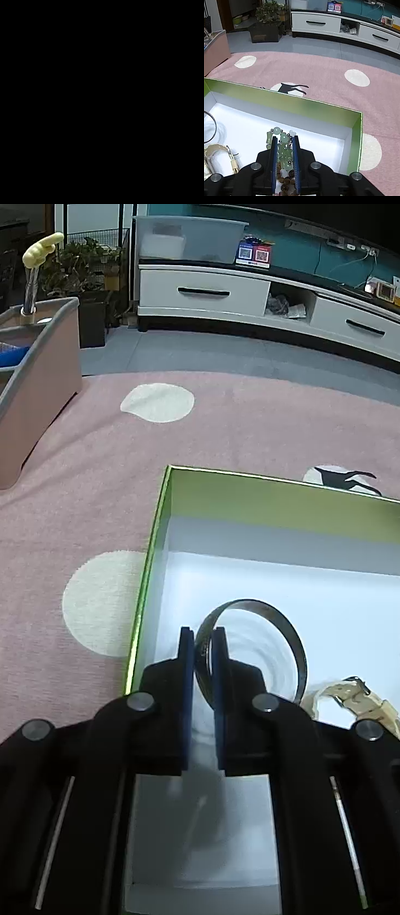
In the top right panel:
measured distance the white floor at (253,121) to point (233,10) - 307.1 cm
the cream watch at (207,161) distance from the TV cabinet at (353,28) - 185.0 cm
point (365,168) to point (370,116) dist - 11.0 cm
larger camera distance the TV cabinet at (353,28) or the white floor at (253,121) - the TV cabinet
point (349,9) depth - 146.7 cm
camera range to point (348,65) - 36.8 cm
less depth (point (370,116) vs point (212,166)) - point (212,166)
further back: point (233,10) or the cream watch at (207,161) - point (233,10)
